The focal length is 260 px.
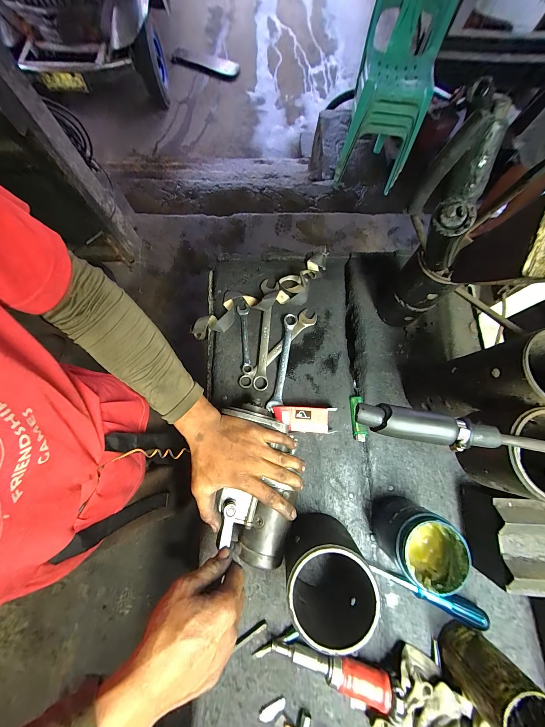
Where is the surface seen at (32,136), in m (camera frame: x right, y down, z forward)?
(-0.777, -0.735, 0.840)

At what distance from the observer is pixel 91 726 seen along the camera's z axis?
0.19 m

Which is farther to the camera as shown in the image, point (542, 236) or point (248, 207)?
point (248, 207)

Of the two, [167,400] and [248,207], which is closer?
[167,400]

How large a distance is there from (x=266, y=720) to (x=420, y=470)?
42.4cm

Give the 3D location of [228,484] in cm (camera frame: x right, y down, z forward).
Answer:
(-5.6, 15.5, 33.3)

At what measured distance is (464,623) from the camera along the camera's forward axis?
1.268ft

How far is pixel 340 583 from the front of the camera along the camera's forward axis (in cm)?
41.1

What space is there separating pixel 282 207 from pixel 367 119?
65.6cm

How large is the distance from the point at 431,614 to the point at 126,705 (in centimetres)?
43.0

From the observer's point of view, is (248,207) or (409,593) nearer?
(409,593)

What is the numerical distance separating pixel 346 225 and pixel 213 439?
5.187 ft

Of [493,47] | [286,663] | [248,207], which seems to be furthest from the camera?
[248,207]

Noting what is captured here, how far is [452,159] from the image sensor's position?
23.6 centimetres

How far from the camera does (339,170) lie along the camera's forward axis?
5.795 ft

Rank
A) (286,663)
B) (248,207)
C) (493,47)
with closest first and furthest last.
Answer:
(286,663) < (493,47) < (248,207)

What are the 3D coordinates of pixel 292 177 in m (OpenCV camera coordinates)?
(0.174, -1.623, 2.268)

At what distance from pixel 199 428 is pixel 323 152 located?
248.5cm

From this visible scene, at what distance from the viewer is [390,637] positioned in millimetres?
397

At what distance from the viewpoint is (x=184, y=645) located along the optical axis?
23.3 cm

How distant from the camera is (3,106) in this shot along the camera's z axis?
74.0cm

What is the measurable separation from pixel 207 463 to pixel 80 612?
1.37 m

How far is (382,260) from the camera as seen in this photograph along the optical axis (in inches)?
21.28
